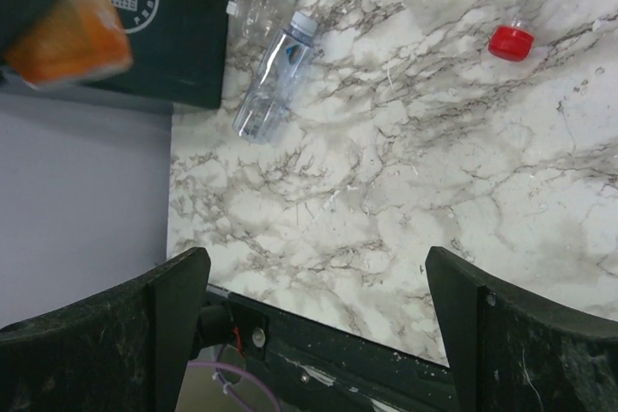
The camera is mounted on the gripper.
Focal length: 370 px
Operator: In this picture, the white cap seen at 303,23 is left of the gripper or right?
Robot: left
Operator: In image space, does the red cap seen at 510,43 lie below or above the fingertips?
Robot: above
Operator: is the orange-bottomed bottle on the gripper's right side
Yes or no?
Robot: no
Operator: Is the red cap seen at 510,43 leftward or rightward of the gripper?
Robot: right
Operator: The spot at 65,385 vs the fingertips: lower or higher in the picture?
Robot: lower
